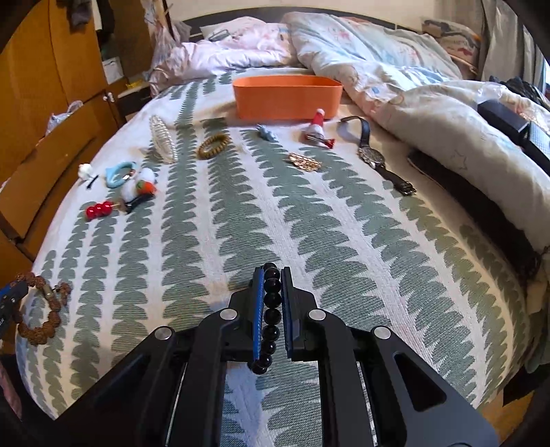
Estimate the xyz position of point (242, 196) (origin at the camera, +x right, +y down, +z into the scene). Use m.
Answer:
(-0.030, -0.025, 0.217)

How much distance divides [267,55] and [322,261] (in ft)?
3.197

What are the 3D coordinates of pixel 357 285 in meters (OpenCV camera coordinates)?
(0.068, 0.052, 0.155)

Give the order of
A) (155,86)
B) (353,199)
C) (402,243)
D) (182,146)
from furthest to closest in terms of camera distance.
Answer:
(155,86) → (182,146) → (353,199) → (402,243)

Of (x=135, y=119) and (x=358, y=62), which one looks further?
(x=135, y=119)

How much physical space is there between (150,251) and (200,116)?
37.0 centimetres

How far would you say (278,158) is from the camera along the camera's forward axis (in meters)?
0.261

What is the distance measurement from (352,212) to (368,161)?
0.380ft

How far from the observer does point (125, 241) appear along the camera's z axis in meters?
0.213

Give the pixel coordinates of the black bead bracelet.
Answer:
[269,316]

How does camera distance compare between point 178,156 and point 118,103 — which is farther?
point 118,103

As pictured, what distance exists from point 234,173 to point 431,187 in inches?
10.80

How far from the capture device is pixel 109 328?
141 mm

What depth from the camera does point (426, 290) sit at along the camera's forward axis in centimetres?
13.9

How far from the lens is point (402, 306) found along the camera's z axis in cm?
13.7

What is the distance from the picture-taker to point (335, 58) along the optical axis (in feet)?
1.915

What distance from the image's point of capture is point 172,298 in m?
0.163

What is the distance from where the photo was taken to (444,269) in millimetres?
149
